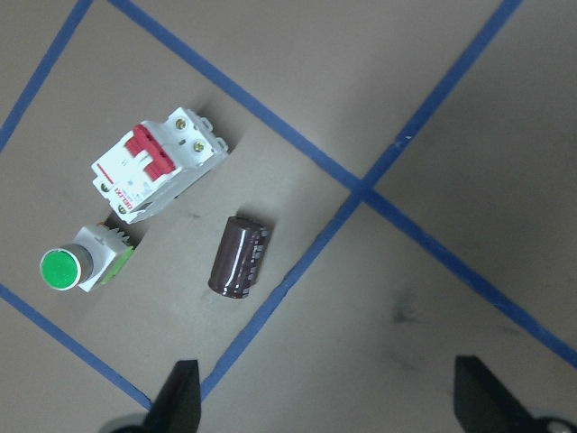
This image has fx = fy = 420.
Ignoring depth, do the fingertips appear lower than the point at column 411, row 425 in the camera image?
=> No.
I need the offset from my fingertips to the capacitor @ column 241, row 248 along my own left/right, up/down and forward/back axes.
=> 0.046 m to the left, 0.025 m up and 0.121 m forward in the gripper frame.
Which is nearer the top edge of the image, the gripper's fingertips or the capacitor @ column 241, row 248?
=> The capacitor @ column 241, row 248 is nearer the top of the image than the gripper's fingertips.
